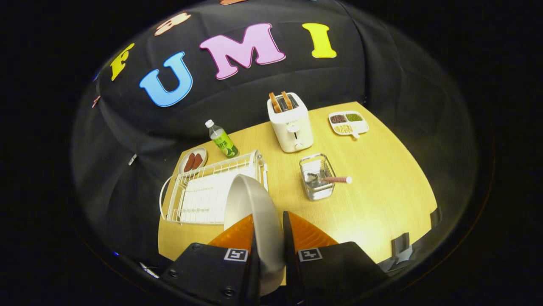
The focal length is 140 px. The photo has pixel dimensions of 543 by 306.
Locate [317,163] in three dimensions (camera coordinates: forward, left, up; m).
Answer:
(0.390, -0.125, -0.017)

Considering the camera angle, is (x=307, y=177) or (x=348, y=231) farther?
(x=307, y=177)

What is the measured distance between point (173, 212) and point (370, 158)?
0.787 metres

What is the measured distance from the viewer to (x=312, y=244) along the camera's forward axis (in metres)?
0.077

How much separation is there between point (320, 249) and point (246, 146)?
575mm

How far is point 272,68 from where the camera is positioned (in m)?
0.528

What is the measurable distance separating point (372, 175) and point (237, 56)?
0.760 m

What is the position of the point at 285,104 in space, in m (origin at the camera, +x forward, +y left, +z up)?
(0.443, -0.035, 0.212)

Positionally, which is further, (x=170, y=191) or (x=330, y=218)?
(x=170, y=191)

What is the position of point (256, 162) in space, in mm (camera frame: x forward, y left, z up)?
(443, 61, -16)

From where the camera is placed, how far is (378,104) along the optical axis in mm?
665

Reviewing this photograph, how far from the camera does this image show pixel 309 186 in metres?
0.349

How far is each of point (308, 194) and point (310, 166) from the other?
9.3cm

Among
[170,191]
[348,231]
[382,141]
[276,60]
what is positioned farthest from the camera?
[170,191]

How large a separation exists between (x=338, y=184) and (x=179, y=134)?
89.1 centimetres

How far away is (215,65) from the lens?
18.17 inches

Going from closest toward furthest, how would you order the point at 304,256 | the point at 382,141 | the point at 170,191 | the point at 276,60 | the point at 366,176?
1. the point at 304,256
2. the point at 366,176
3. the point at 382,141
4. the point at 276,60
5. the point at 170,191

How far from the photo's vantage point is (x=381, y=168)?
1.125 feet

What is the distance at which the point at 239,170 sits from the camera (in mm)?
500

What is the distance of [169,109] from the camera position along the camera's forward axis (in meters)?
0.565

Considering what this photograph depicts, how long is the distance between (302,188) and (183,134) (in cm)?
77.5

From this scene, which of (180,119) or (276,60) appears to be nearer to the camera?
(276,60)

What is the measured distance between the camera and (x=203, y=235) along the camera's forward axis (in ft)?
1.174
